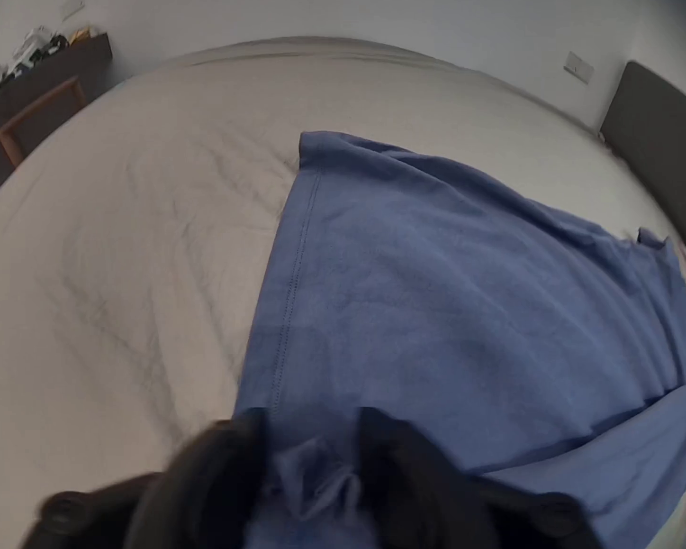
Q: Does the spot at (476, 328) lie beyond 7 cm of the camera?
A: Yes.
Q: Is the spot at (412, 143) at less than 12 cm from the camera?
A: No.
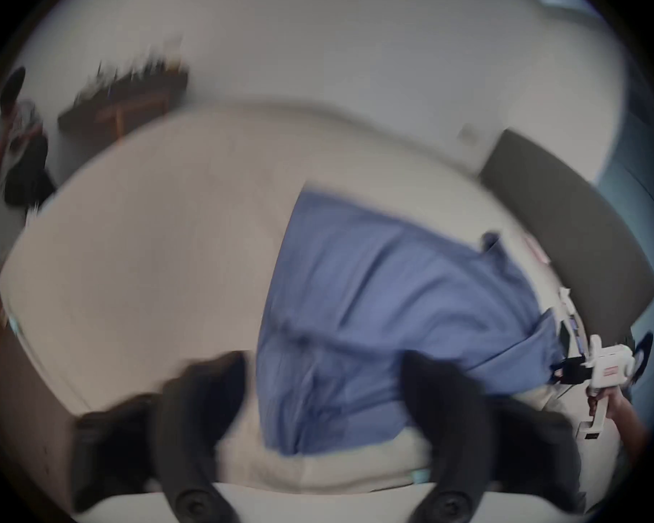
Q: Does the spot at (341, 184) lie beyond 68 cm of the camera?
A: No.
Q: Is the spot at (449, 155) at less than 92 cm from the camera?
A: No.
